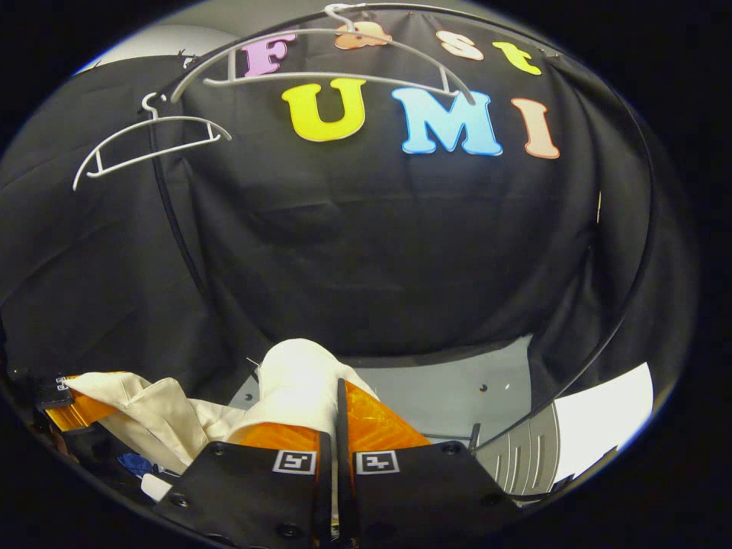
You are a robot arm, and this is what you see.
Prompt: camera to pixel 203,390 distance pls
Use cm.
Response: 83.9 centimetres.

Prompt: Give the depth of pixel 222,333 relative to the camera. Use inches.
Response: 39.5 inches.

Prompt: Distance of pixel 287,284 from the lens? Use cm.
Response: 98.7 centimetres.

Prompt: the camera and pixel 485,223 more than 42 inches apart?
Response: No.

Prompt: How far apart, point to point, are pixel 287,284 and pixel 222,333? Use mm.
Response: 459 millimetres.

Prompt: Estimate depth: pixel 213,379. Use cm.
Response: 92.3 centimetres.

